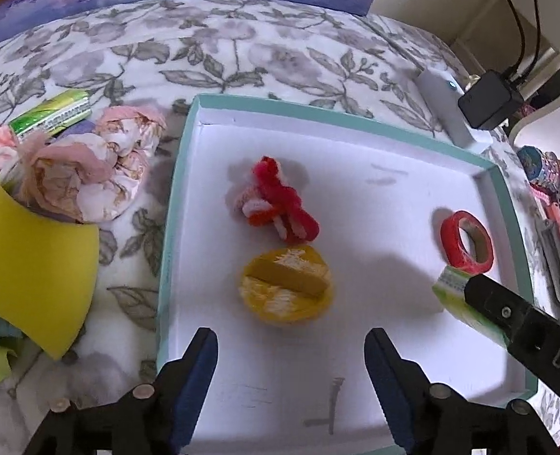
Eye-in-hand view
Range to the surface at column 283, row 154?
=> 21.6 cm
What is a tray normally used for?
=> Holding or carrying items
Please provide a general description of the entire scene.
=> A shallow white tray with a pale green rim rests on a grey and white leaf-patterned fabric, and it holds a few small objects, including a red item and a yellow item. Dark gripper parts reach in from the lower and right edges of the photo. To the left of the tray lie several colourful items, among them a crumpled pink one and a large yellow-green one.
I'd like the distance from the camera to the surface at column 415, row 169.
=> 24.4 cm
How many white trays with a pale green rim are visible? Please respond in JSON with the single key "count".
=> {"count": 1}
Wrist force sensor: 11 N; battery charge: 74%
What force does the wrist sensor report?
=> 11 N
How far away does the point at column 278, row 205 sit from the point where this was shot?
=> 17.3 cm
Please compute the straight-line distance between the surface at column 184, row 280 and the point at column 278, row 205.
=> 7.1 cm
